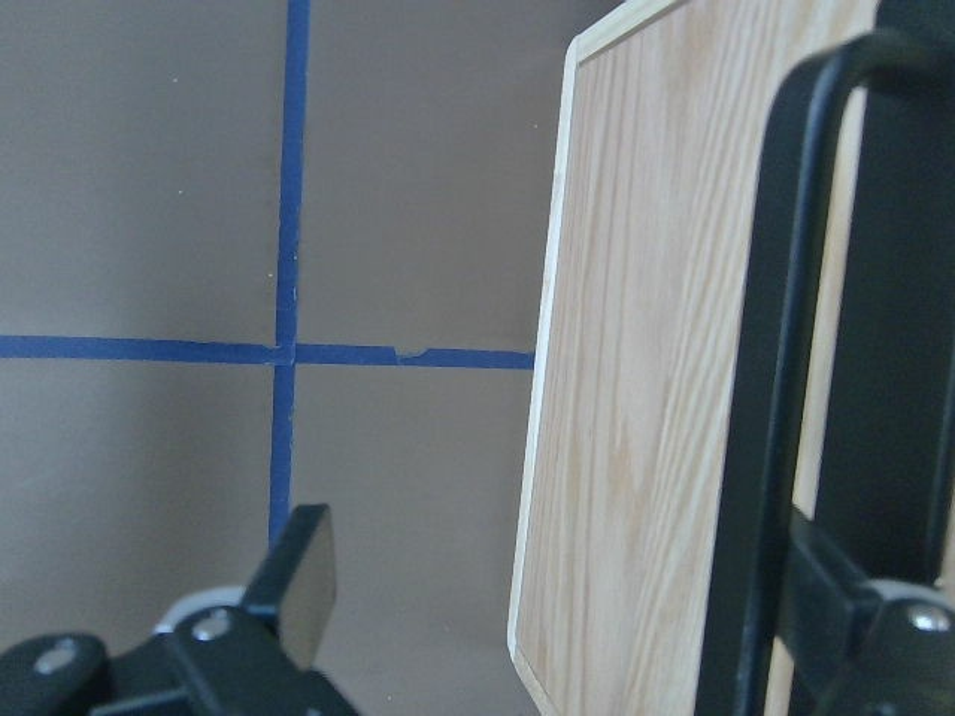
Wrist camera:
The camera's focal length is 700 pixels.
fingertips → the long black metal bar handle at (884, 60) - 12 cm.
